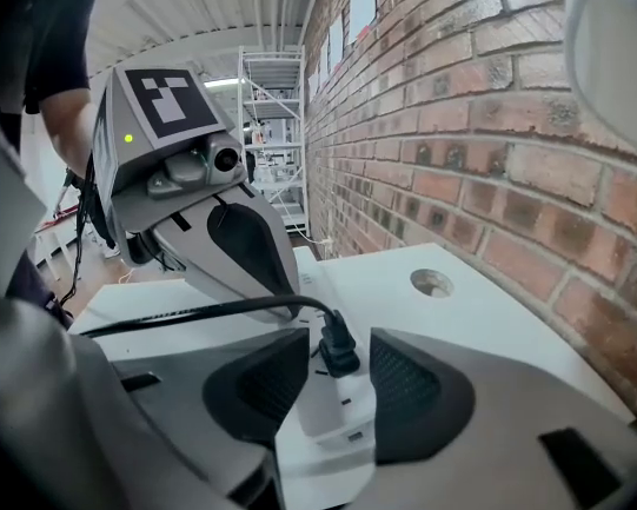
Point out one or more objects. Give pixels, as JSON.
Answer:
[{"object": "white power strip", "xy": [330, 411]}]

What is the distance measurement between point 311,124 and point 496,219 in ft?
5.02

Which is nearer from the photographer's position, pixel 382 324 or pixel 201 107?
pixel 201 107

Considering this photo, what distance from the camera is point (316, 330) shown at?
0.13 m

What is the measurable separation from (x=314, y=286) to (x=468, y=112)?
0.33 meters

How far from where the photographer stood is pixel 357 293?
0.658 feet

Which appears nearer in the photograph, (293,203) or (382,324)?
(382,324)

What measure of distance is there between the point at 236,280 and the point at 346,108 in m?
0.77

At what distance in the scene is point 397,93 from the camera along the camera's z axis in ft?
0.94

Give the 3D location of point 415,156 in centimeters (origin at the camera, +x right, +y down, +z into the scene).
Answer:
(19.6, -20.3, 29.8)

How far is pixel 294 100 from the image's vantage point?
4.345ft

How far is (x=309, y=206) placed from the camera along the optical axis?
73.56 inches

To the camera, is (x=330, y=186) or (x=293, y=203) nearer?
(x=330, y=186)

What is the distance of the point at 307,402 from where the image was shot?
87mm

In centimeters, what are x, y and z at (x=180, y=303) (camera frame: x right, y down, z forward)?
(-17.5, 6.3, 19.7)

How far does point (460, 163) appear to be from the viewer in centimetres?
20.2

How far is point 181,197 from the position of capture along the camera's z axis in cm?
9.4

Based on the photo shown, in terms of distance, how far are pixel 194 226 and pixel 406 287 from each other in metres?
0.22
